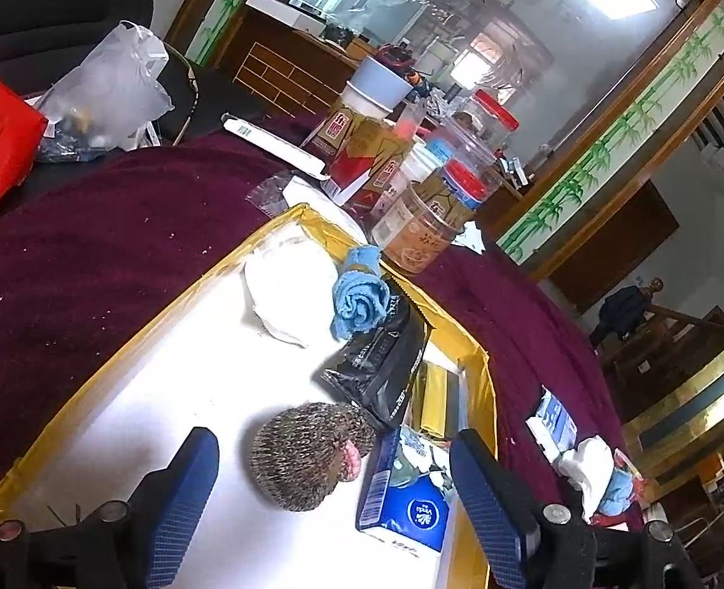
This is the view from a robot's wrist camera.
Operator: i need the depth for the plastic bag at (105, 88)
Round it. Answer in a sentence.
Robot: Its depth is about 24 inches.
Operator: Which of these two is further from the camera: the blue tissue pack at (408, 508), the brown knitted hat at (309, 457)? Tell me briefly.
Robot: Looks like the blue tissue pack.
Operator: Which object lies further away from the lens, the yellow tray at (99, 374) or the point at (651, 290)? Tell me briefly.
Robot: the point at (651, 290)
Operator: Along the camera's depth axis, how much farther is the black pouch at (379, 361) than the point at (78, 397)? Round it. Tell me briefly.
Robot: 6 inches farther.
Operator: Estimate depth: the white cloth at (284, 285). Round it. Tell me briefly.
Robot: Looks like 11 inches.
